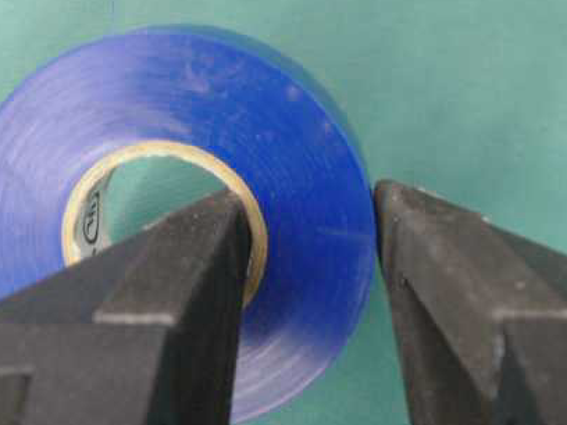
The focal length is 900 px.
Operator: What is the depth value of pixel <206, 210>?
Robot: approx. 13.5 cm
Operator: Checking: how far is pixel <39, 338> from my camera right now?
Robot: approx. 8.6 cm
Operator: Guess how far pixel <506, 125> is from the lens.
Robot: approx. 22.0 cm
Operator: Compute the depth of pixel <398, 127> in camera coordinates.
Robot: approx. 21.8 cm
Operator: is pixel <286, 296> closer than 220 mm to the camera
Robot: yes
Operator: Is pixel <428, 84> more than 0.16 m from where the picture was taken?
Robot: yes
